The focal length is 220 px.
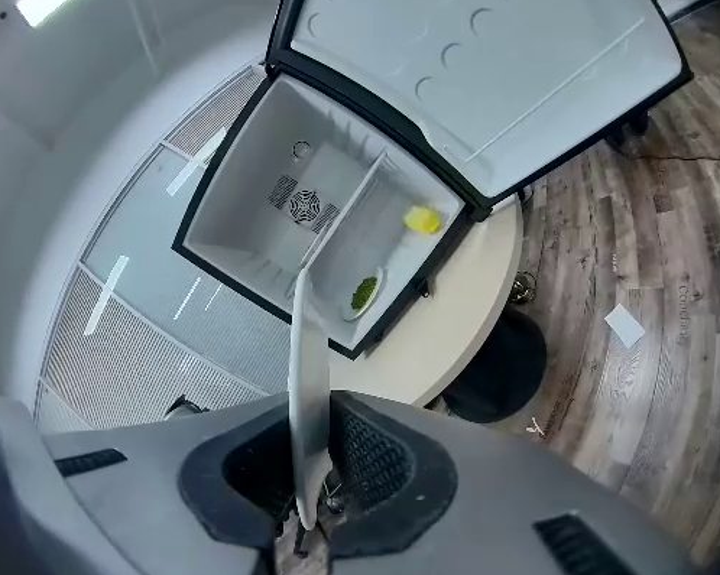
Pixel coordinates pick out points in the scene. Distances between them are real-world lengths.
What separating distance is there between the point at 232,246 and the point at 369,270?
358 millimetres

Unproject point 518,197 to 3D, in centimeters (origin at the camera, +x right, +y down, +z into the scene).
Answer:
(29.9, -16.4, 35.6)

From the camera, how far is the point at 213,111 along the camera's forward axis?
1216 mm

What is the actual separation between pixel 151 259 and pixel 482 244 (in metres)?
1.733

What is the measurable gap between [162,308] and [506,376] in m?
1.923

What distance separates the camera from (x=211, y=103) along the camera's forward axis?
1205mm

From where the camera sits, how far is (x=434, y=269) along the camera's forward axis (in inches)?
18.16

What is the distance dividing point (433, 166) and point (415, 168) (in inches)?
1.46

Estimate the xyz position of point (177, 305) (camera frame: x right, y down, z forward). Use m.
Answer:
(-1.165, 0.120, 1.105)

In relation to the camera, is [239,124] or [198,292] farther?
[198,292]

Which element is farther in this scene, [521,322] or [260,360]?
[260,360]

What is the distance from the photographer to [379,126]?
0.319 meters

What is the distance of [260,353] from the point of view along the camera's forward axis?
1.288 meters

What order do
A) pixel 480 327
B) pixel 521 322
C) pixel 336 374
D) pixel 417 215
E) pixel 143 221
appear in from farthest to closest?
pixel 143 221, pixel 521 322, pixel 336 374, pixel 417 215, pixel 480 327

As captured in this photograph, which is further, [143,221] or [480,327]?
[143,221]

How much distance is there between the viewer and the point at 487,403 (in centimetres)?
79.3

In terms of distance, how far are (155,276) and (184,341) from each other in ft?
1.584

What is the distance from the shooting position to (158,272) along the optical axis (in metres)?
1.066

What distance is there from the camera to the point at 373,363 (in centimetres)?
45.6

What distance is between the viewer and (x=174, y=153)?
3.668ft

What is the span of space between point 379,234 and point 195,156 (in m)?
1.597

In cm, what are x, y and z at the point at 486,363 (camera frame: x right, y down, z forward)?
(57.7, 33.6, 91.6)

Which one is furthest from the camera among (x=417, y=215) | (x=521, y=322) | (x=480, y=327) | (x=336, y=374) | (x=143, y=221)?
(x=143, y=221)
